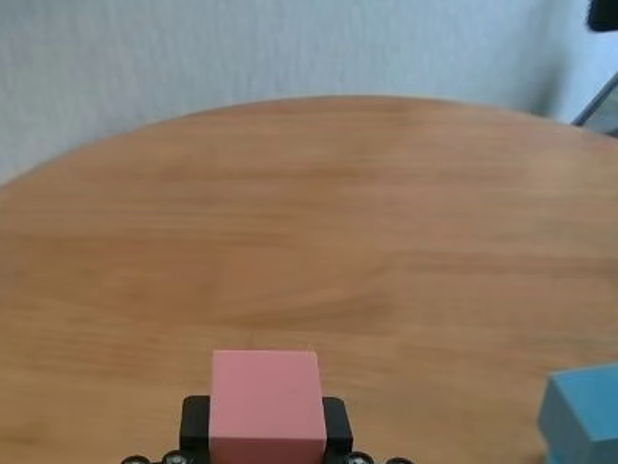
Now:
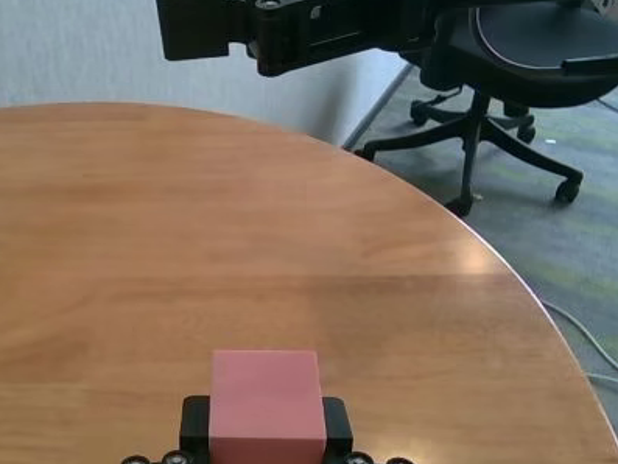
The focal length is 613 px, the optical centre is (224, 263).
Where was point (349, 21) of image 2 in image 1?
out of view
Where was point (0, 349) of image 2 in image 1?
[313, 304]
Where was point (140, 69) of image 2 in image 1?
[366, 67]
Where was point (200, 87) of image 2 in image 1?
[415, 87]
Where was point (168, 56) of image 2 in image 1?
[597, 29]
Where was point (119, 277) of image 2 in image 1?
[409, 251]
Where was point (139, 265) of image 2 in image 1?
[427, 241]
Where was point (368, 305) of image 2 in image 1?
out of view
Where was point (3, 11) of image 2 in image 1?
[259, 15]
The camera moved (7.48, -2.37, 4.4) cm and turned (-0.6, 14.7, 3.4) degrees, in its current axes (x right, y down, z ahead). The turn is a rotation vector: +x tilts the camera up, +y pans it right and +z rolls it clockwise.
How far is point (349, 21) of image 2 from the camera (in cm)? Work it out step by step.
In image 1: out of view, so can't triangulate
Estimated depth ~ 15.8 cm
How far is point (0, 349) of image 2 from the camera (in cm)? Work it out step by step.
In image 1: (313, 304)
Lens distortion: small
Without the rotation = (313, 304) rotated by (0.6, -14.7, -3.4) degrees = (157, 297)
Shift in x = 157 - 0 = 157 px
Pixels from centre = 157 - 224 = -67 px
Depth = (focal length * move right - pixels from centre * move ahead) / shift = (613 * 7.48 - (-67) * 4.4) / 157 = (4585.24 - (-294.8)) / 157 = 4880.04 / 157 = 31.1 cm
